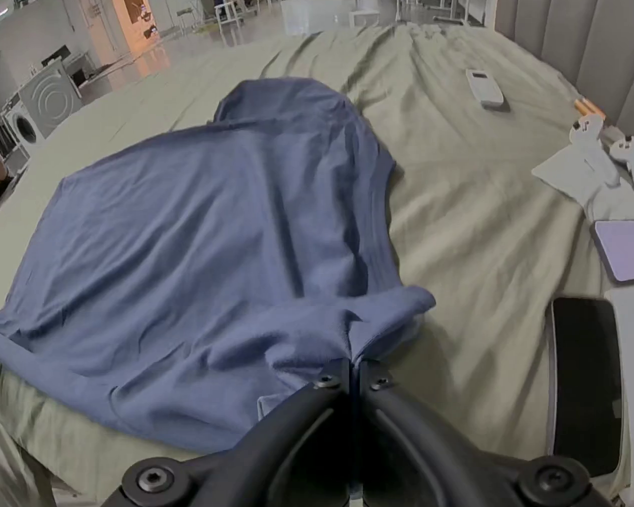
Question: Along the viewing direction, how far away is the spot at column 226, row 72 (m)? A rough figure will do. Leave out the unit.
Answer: 0.61

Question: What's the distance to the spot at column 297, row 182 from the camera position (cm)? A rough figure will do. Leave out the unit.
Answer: 32

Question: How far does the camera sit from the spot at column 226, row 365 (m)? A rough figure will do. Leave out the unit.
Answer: 0.21

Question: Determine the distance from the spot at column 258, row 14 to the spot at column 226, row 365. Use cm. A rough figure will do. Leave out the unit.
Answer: 576

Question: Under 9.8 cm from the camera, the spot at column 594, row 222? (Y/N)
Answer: N

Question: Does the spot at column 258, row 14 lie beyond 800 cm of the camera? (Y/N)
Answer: N

